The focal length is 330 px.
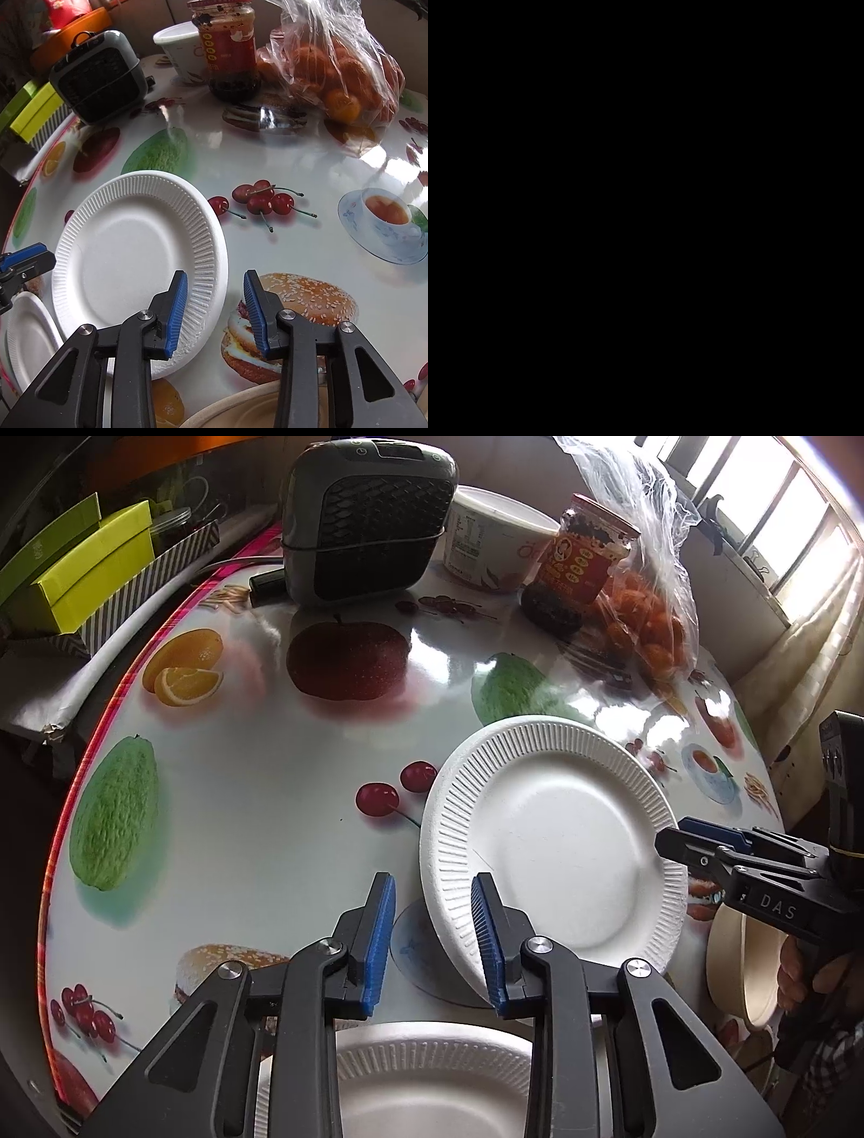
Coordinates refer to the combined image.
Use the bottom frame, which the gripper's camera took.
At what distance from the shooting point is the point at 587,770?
0.191 meters

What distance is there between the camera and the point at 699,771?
24.7 centimetres

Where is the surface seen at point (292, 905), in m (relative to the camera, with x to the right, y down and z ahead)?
(-0.061, 0.047, 0.133)

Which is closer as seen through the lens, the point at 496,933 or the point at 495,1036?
the point at 496,933

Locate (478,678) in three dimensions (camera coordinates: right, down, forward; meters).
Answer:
(0.033, -0.082, 0.214)

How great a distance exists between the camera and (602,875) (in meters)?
0.171

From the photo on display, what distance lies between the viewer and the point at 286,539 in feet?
0.483

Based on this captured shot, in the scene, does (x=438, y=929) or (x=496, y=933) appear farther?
(x=438, y=929)

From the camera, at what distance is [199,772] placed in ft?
0.474

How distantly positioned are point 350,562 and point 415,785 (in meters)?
0.157

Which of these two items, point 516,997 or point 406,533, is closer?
point 516,997

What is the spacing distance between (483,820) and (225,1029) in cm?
13.9

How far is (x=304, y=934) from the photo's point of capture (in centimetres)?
12.9

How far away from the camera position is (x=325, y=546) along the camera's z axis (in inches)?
6.03

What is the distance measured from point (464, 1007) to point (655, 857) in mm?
149

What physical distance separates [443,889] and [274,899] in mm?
75

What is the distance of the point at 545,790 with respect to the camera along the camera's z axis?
18.0 cm
